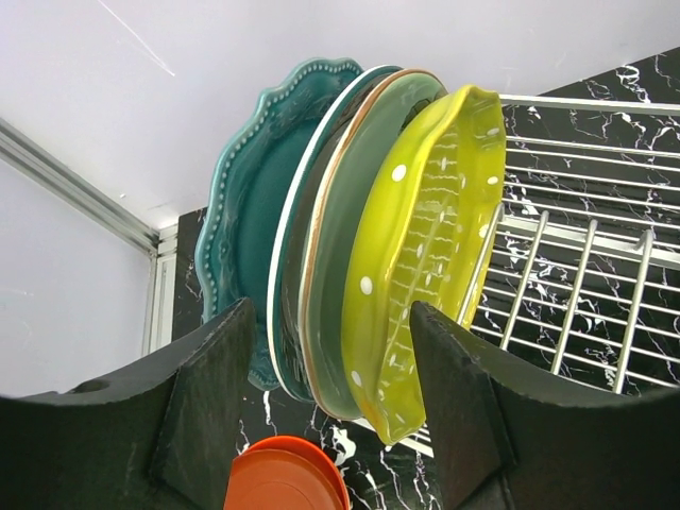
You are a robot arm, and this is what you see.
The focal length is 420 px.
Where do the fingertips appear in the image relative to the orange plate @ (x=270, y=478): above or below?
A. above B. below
A

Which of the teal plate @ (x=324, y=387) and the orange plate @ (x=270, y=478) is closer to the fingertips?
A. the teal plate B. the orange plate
A

